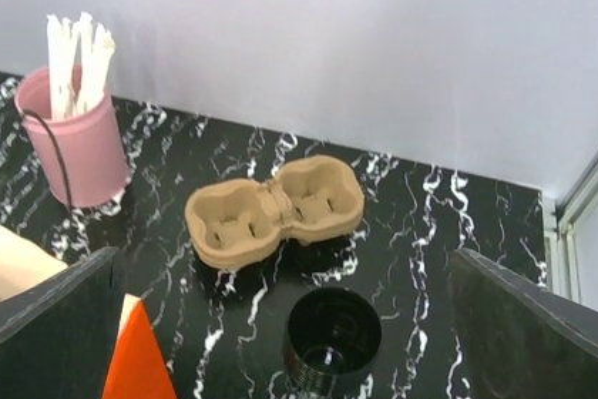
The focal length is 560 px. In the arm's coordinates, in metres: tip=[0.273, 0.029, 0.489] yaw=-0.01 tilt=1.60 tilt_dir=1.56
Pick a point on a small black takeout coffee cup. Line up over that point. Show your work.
Small black takeout coffee cup: pixel (332, 341)
Going straight down, the gripper lands: below the image
Gap right in the image ≈ 0.071 m
Gap up in the image ≈ 0.181 m
Image right, in the arm's axes = (cos(yaw), sin(yaw)) = (cos(-0.01), sin(-0.01)) = (1.000, -0.010)
Image up, in the arm's axes = (-sin(yaw), cos(yaw)) = (0.010, 1.000)
Move = gap right × image right + gap up × image up = 0.071 × (1.000, -0.010) + 0.181 × (0.010, 1.000) = (0.073, 0.180) m
Target = tip + move = (0.273, 0.029) + (0.073, 0.180) = (0.346, 0.209) m
Distance to move = √(0.073² + 0.180²) = 0.194 m
Lined up before moving (within 0.02 m)? 0.194 ≥ 0.02, so no
